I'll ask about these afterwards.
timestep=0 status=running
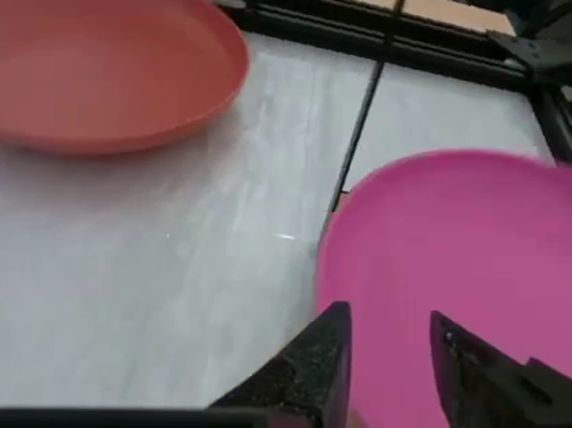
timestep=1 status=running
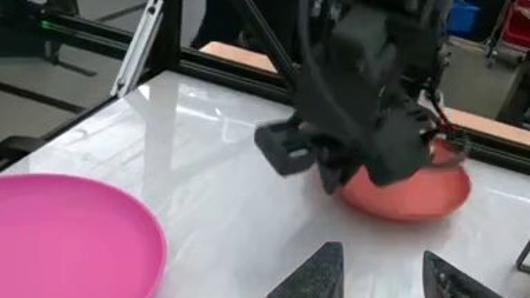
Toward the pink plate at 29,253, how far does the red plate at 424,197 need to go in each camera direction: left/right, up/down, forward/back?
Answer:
left by 34 cm / down by 4 cm / back by 17 cm
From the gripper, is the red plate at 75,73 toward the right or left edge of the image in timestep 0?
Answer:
left
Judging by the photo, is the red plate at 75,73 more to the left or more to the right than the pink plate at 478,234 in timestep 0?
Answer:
left
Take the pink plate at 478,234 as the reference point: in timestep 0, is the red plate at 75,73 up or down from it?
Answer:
up
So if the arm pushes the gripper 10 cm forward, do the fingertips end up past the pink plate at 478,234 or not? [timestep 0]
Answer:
no
